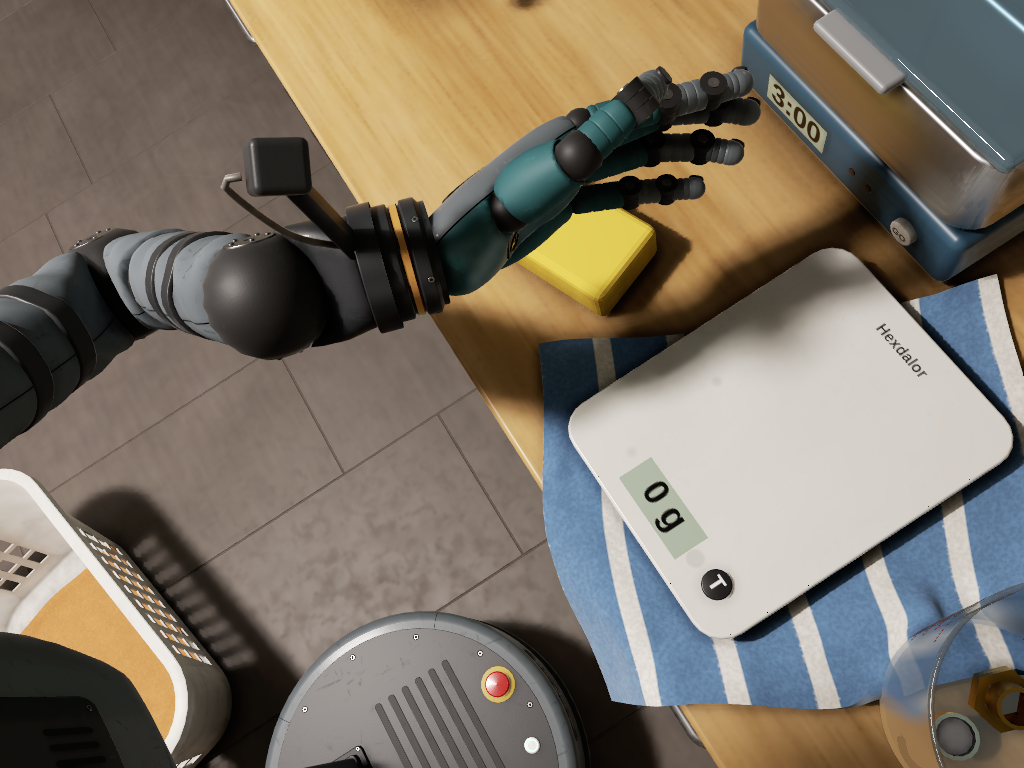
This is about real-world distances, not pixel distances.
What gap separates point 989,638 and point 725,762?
16.3cm

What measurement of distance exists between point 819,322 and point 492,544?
1008 millimetres

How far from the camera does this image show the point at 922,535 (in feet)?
1.694

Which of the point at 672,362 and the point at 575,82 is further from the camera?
the point at 575,82

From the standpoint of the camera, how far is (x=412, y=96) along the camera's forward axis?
27.48 inches

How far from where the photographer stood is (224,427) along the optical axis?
5.426 feet

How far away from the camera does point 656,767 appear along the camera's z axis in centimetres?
132.4

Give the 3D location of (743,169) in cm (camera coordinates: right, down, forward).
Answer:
(16.5, -15.3, 62.1)

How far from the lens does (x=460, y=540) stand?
1496 millimetres

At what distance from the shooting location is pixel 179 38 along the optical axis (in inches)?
78.96

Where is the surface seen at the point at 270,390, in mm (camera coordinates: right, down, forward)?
(-459, 12, 1661)

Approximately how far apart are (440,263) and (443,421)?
1162 mm

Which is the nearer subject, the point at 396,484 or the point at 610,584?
the point at 610,584

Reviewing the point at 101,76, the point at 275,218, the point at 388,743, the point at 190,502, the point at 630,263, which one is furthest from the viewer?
the point at 101,76

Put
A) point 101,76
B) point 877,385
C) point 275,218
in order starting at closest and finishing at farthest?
point 877,385, point 275,218, point 101,76

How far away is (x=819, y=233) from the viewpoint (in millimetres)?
595

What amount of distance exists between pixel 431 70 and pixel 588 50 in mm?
127

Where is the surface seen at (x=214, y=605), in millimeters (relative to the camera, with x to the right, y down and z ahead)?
(-525, 391, 1542)

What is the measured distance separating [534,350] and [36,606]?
55.19 inches

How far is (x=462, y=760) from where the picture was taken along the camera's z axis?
116.9 cm

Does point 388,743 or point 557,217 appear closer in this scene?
point 557,217

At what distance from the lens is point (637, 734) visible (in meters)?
1.344

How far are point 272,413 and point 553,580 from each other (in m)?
0.619
